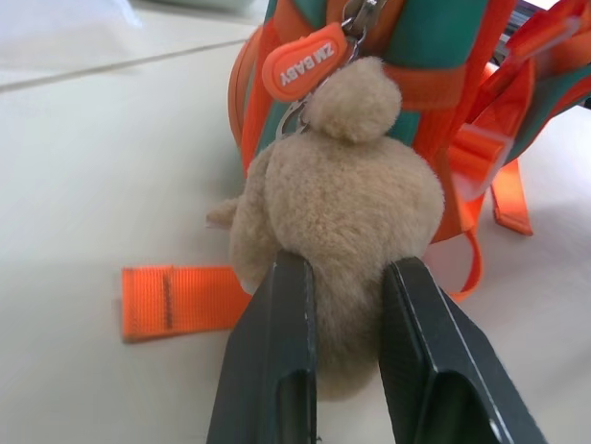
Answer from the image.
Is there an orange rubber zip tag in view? yes
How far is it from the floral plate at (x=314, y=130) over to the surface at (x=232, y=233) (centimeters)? can't see any floral plate
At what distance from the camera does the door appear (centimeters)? no door visible
